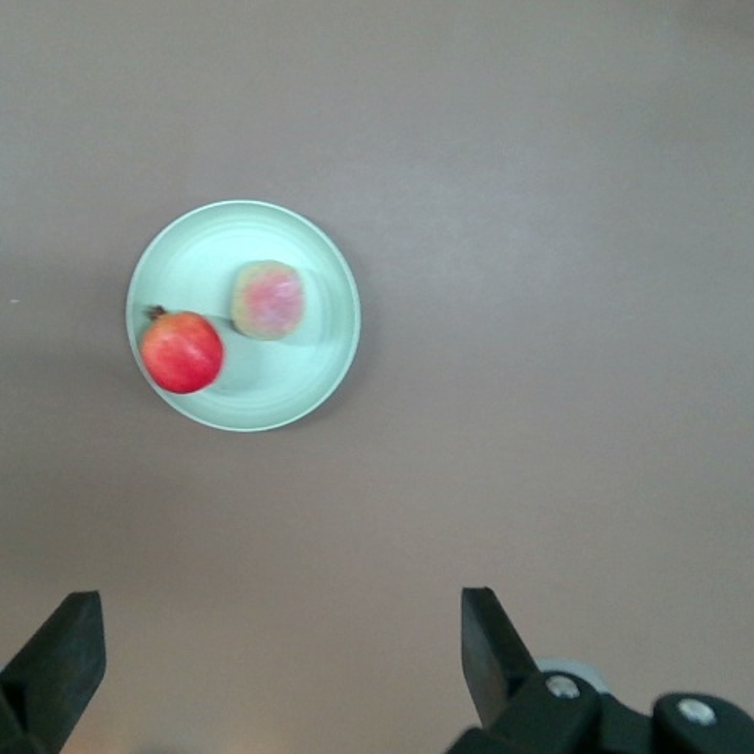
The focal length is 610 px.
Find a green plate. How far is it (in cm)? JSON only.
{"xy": [272, 393], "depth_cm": 62.6}
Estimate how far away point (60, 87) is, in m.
0.57
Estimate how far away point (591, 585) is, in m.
0.67
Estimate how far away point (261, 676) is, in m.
0.69
